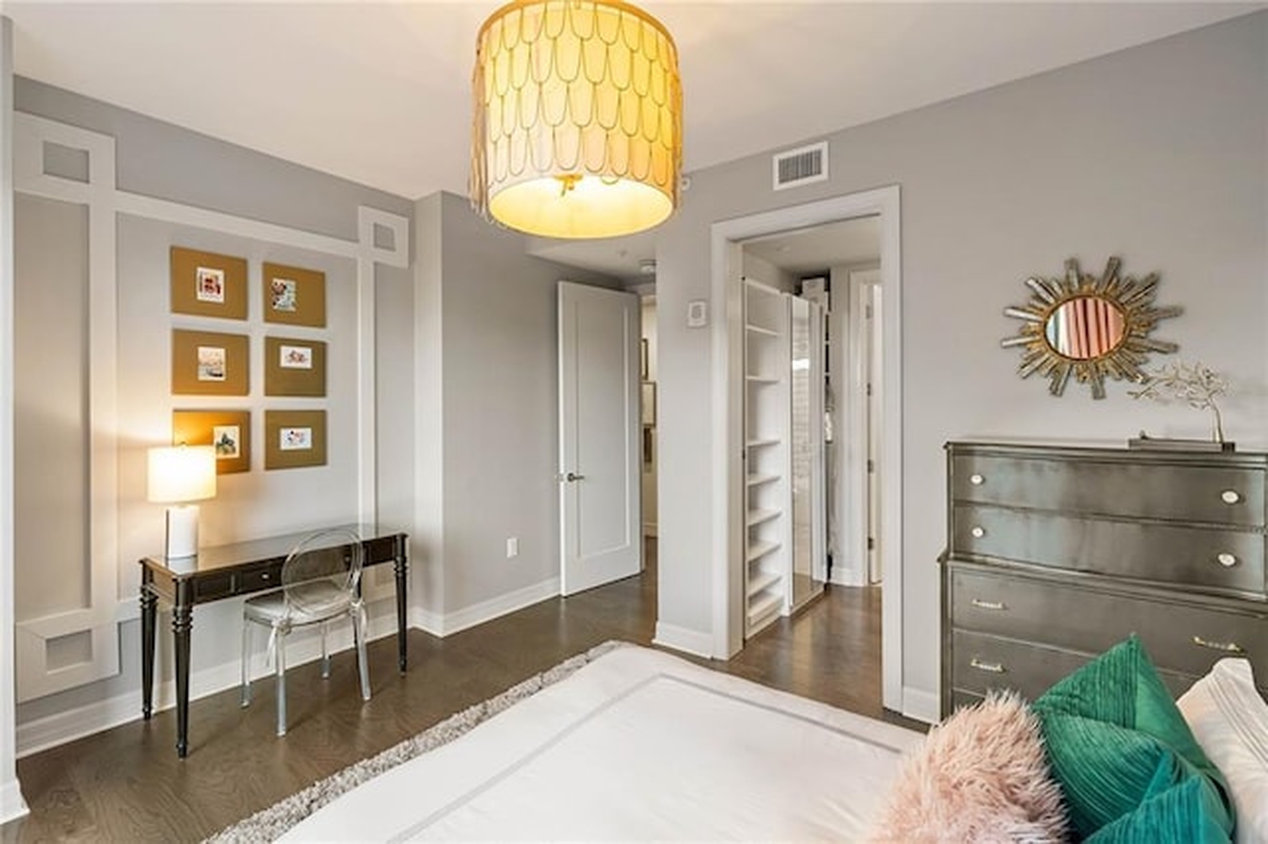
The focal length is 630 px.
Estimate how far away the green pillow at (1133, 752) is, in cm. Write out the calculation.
Edges: (1112, 647), (1231, 843)
True size ~ 31.6 cm
Apparent size = sqrt((1231 - 1112)**2 + (843 - 647)**2) = 229 px
Depth = focal length * true size / apparent size = 630 * 31.6 / 229 = 86.9 cm
